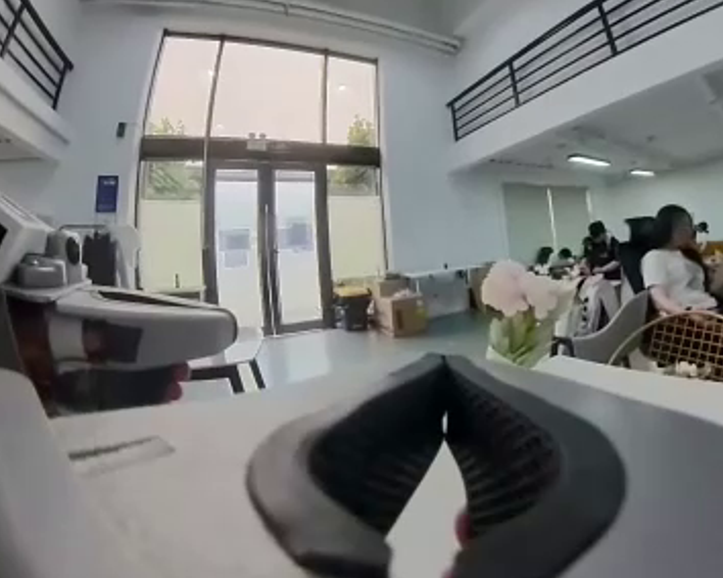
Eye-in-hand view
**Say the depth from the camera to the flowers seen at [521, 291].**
0.38m

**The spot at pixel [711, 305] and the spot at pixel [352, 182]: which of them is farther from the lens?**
the spot at pixel [352, 182]

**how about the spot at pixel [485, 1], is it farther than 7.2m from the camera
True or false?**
false

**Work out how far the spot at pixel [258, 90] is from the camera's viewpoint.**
4.14m

